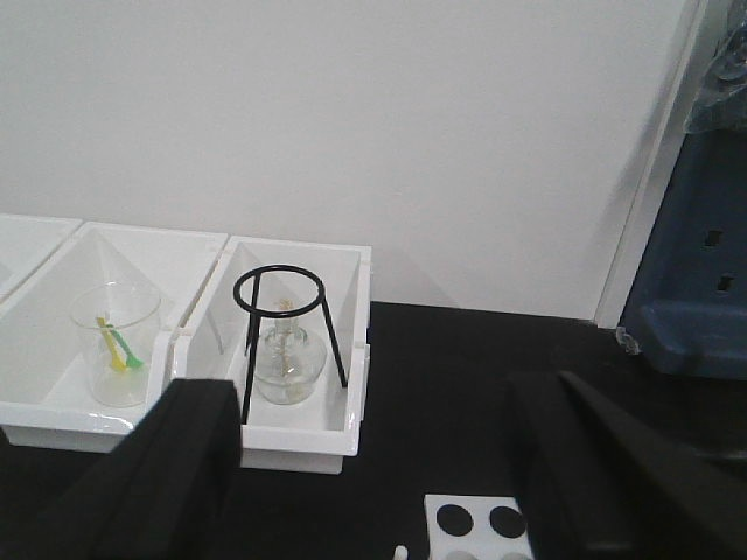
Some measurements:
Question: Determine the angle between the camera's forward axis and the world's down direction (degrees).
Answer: 57

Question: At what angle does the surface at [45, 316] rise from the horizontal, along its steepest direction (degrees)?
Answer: 85

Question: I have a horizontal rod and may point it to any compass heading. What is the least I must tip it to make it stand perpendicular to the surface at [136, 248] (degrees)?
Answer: 6

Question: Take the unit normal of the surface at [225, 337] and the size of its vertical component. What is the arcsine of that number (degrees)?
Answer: 1

